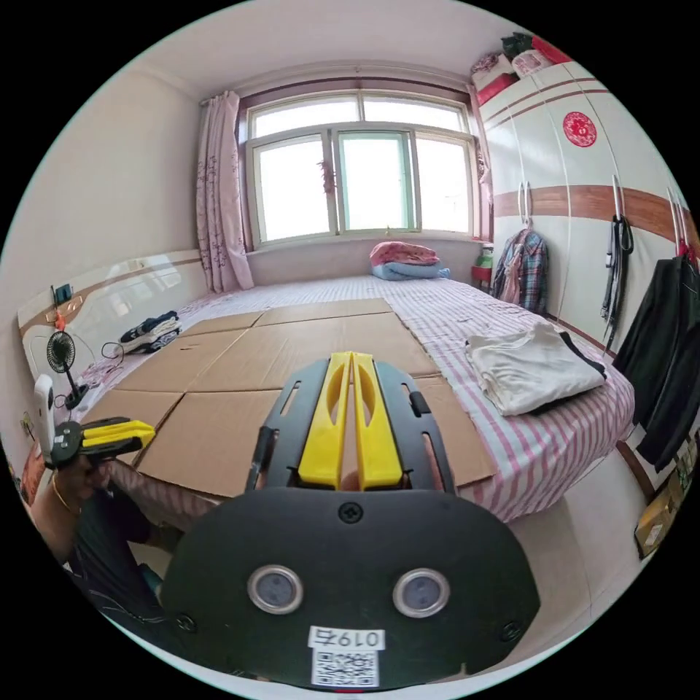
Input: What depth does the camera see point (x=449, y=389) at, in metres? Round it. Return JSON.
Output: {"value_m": 0.52}
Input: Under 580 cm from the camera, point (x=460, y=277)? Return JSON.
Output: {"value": true}
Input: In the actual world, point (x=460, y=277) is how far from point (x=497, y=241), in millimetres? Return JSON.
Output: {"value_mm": 817}
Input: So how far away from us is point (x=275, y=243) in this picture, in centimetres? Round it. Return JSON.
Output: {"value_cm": 276}
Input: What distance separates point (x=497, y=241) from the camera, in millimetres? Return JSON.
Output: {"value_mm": 1996}
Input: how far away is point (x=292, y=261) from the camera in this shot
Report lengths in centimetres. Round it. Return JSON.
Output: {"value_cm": 264}
